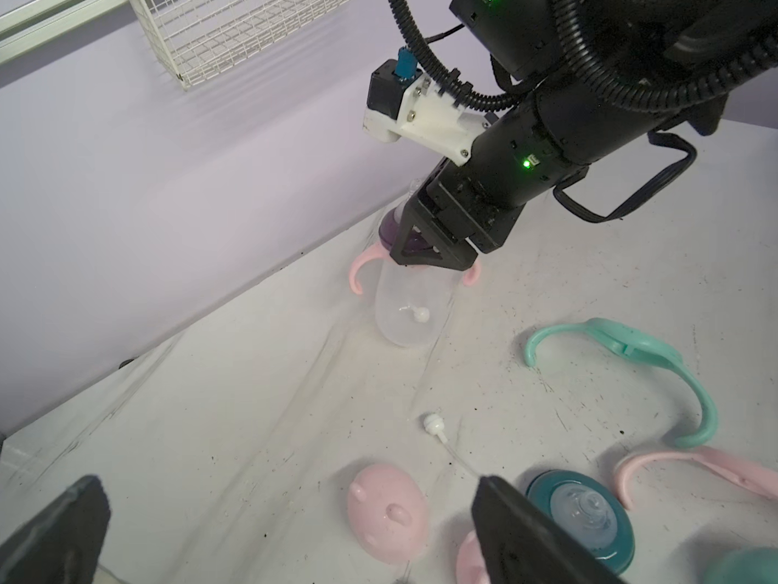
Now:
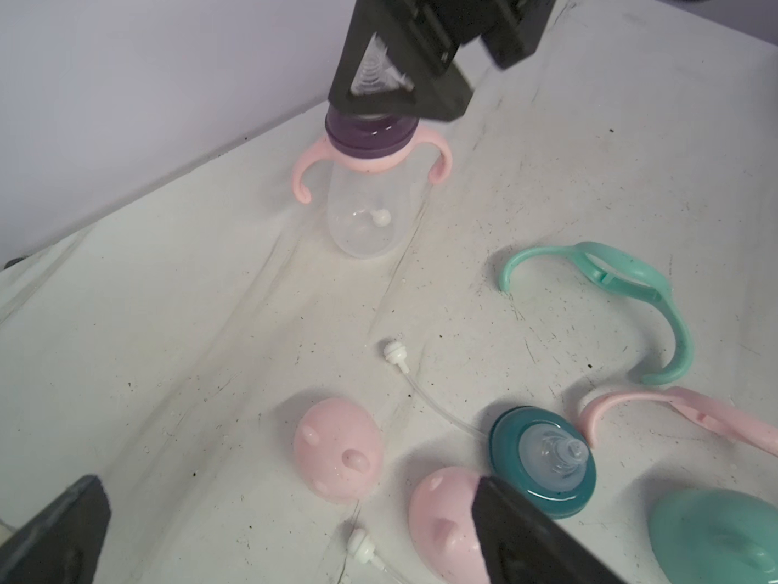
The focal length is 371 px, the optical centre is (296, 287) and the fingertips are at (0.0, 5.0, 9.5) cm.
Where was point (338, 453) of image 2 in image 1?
[383, 507]
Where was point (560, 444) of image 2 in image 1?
[581, 498]
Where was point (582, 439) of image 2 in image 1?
[614, 498]
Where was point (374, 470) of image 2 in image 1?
[418, 528]
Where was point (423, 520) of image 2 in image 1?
[463, 572]
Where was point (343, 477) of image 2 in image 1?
[388, 529]
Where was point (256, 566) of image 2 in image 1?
out of view
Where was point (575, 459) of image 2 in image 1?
[596, 510]
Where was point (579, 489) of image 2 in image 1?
[615, 545]
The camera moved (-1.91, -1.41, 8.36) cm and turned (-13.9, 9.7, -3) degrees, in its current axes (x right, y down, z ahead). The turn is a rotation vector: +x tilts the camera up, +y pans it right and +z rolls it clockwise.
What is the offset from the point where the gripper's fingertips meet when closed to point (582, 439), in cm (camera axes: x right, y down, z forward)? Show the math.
Same point in image 1: (614, 498)
Lens distortion: small
With the camera's turn undone = (614, 498) rotated by (13.9, -9.7, 3) degrees = (488, 387)
Shift in x = 488 − 582 = -94 px
Pixels from centre = 488 − 296 = 192 px
Depth = (focal length × move right − pixels from centre × move ahead) / shift = (371 × (-1.91) − 192 × 8.36) / (-94) = (-708.61 − 1605.12) / (-94) = -2313.73 / (-94) = 24.6 cm
Right of the camera ≈ 19.1 cm
Down from the camera ≈ 9.5 cm
Offset = (right, down, depth) − fingertips = (19.1, 9.5, 24.6) − (0.0, 5.0, 9.5) = (19.1, 4.5, 15.1) cm
Between the fingers? no
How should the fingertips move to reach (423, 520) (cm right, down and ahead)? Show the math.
Same point in image 1: (463, 572)
Lens distortion: small
With the camera's turn undone = (463, 572) rotated by (13.9, -9.7, 3) degrees = (365, 444)
Shift in y = 444 − 520 = -76 px
Pixels from centre = 444 − 287 = 157 px
Depth = (focal length × move down − pixels from centre × move ahead) / shift = (371 × (-1.41) − 157 × 8.36) / (-76) = (-523.11 − 1312.52) / (-76) = -1835.63 / (-76) = 24.2 cm
Right of the camera ≈ 8.3 cm
Down from the camera ≈ 14.3 cm
Offset = (right, down, depth) − fingertips = (8.3, 14.3, 24.2) − (0.0, 5.0, 9.5) = (8.3, 9.3, 14.7) cm
Between the fingers? no
